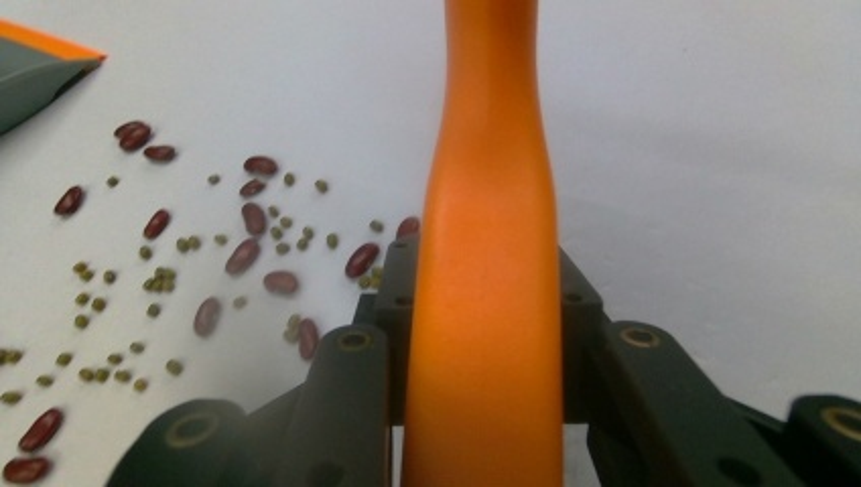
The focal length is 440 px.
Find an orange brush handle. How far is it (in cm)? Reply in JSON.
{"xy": [482, 423], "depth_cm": 6.4}
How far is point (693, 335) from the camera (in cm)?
14.0
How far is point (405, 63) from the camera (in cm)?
22.0
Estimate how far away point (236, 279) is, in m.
0.176
